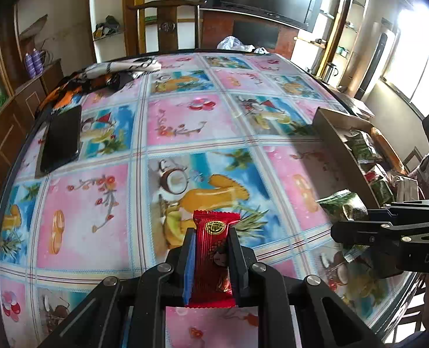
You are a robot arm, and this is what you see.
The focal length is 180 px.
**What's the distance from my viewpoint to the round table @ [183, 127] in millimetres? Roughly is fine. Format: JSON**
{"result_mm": 245}

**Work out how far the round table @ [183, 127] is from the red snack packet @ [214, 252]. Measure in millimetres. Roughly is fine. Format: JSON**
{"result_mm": 187}

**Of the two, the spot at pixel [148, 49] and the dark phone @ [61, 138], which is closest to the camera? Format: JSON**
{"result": "dark phone @ [61, 138]"}

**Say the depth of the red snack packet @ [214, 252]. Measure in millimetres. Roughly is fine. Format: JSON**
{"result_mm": 103}

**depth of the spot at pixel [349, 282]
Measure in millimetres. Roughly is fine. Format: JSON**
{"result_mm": 132}

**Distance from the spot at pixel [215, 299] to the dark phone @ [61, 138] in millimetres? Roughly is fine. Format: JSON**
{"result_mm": 307}

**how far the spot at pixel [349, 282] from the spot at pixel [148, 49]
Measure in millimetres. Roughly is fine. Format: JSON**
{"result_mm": 1699}

